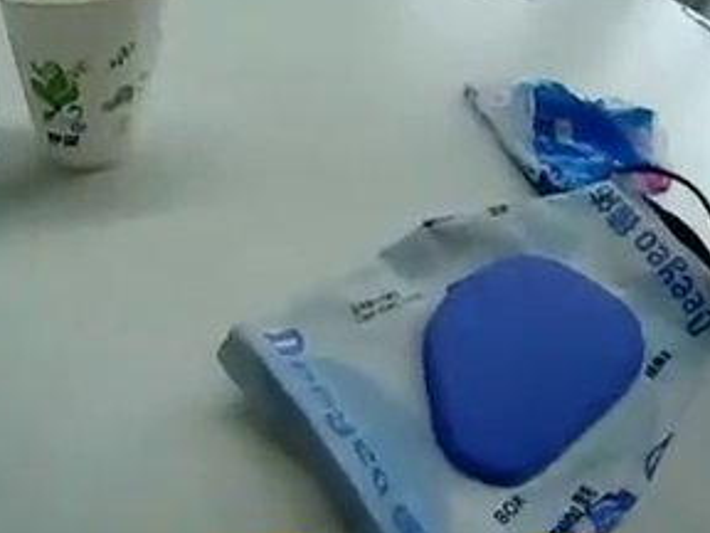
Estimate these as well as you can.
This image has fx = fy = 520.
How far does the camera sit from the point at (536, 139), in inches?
The camera is 11.3 in from the point at (536, 139).
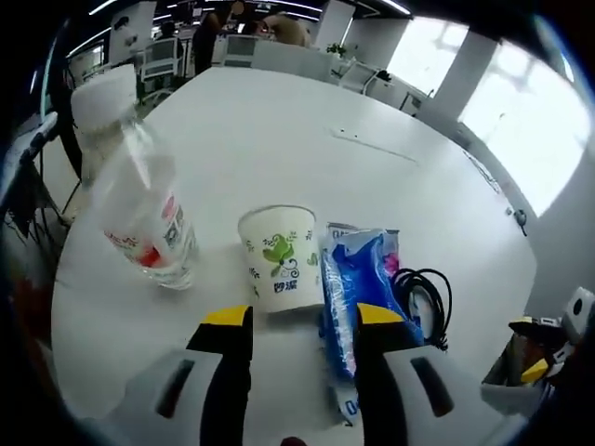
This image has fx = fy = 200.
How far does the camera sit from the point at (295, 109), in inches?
The camera is 17.9 in from the point at (295, 109).
